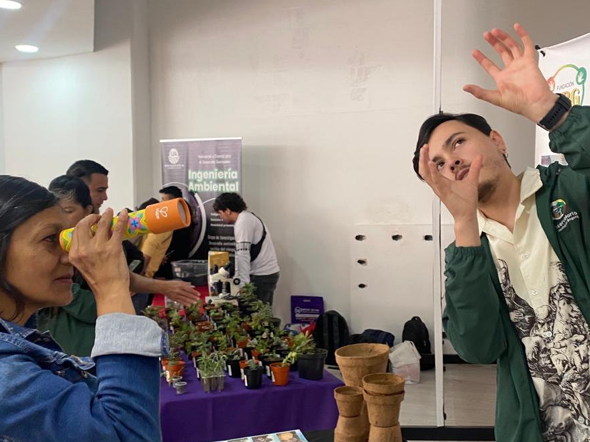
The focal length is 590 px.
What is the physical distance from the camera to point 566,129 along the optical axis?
1.13 meters

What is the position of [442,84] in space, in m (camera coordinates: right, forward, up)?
(1.35, 5.29, 1.25)

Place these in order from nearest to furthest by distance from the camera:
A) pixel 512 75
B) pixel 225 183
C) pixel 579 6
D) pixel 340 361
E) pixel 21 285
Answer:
pixel 21 285 → pixel 512 75 → pixel 340 361 → pixel 579 6 → pixel 225 183

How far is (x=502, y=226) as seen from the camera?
136 centimetres

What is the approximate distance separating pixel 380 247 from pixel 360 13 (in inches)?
89.2

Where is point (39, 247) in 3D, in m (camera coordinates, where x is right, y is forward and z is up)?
(-0.39, 0.96, -0.04)

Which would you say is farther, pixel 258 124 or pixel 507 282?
pixel 258 124

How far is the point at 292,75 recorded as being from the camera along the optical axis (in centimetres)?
595

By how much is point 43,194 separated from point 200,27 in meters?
5.81

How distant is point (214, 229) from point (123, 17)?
2.52 m

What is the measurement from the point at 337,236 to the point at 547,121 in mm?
4679

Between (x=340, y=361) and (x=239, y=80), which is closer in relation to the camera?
(x=340, y=361)

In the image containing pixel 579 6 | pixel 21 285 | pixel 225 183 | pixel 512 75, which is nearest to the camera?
pixel 21 285

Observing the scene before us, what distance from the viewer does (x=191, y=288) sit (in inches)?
84.4

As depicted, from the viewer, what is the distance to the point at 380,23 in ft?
18.1

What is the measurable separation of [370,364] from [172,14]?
5755 mm

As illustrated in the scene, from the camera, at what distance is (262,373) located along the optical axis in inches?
100

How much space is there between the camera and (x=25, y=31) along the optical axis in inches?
232

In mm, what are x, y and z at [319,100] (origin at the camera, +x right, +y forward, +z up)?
(244, 5848, 1205)

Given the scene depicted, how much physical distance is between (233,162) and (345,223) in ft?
4.11

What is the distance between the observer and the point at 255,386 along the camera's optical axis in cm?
250

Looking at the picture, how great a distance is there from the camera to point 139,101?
6.57 meters
